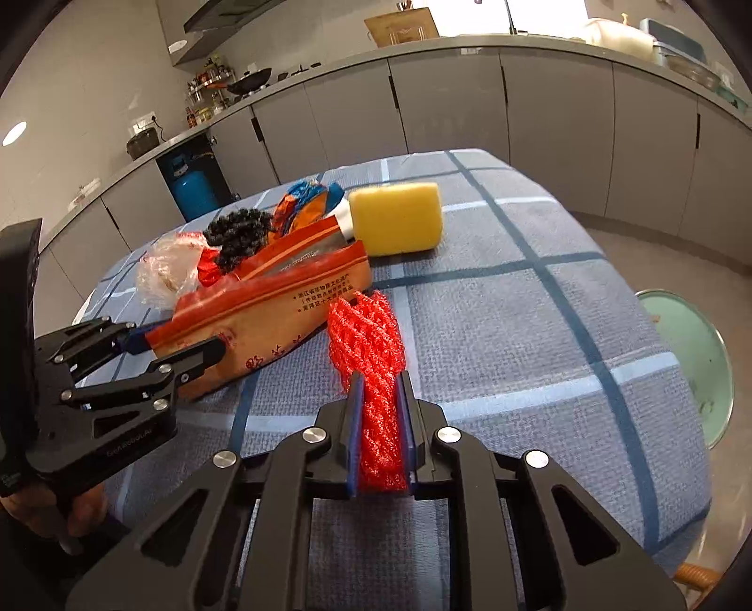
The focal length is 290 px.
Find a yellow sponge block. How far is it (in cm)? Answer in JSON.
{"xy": [395, 219], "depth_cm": 20.9}
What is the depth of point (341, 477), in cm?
6.6
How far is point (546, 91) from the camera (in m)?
0.659
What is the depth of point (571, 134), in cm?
72.7
